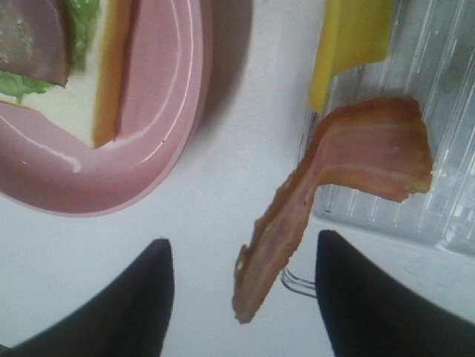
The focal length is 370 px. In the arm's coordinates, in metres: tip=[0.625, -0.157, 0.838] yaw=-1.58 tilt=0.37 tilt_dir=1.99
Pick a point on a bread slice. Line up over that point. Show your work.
Bread slice: pixel (83, 108)
Where the gripper would land: (238, 261)
Offset right in the image ≈ -0.108 m
Offset up in the image ≈ 0.014 m
Image right, in the arm's axes = (cos(yaw), sin(yaw)) = (cos(-1.58), sin(-1.58)) = (-0.009, -1.000)
Image up, in the arm's axes = (-sin(yaw), cos(yaw)) = (1.000, -0.009)
Move = offset right × image right + offset up × image up = -0.108 × (-0.009, -1.000) + 0.014 × (1.000, -0.009) = (0.015, 0.108) m
Goal = tip + move = (0.625, -0.157) + (0.015, 0.108) = (0.640, -0.049) m
Distance to move = √(0.015² + 0.108²) = 0.109 m
Lined up before the move (within 0.02 m)? 0.109 ≥ 0.02, so no
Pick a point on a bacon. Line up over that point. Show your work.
Bacon: pixel (369, 145)
Where the gripper would land: (238, 261)
Offset right in the image ≈ 0.038 m
Offset up in the image ≈ 0.009 m
Image right, in the arm's axes = (cos(yaw), sin(yaw)) = (cos(-1.58), sin(-1.58)) = (-0.009, -1.000)
Image up, in the arm's axes = (-sin(yaw), cos(yaw)) = (1.000, -0.009)
Move = offset right × image right + offset up × image up = 0.038 × (-0.009, -1.000) + 0.009 × (1.000, -0.009) = (0.009, -0.038) m
Goal = tip + move = (0.625, -0.157) + (0.009, -0.038) = (0.634, -0.195) m
Distance to move = √(0.009² + (-0.038)²) = 0.039 m
Lined up before the move (within 0.02 m)? 0.039 ≥ 0.02, so no
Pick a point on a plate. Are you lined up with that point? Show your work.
Plate: pixel (52, 174)
Where the gripper would land: (238, 261)
Offset right in the image ≈ -0.148 m
Offset up in the image ≈ -0.038 m, ignoring height (the point only appears above the landing spot because of the viewpoint)
Image right, in the arm's axes = (cos(yaw), sin(yaw)) = (cos(-1.58), sin(-1.58)) = (-0.009, -1.000)
Image up, in the arm's axes = (-sin(yaw), cos(yaw)) = (1.000, -0.009)
Move = offset right × image right + offset up × image up = -0.148 × (-0.009, -1.000) + (-0.038) × (1.000, -0.009) = (-0.037, 0.148) m
Goal = tip + move = (0.625, -0.157) + (-0.037, 0.148) = (0.588, -0.009) m
Distance to move = √((-0.037)² + 0.148²) = 0.153 m
Lined up (within 0.02 m)? 0.153 ≥ 0.02, so no
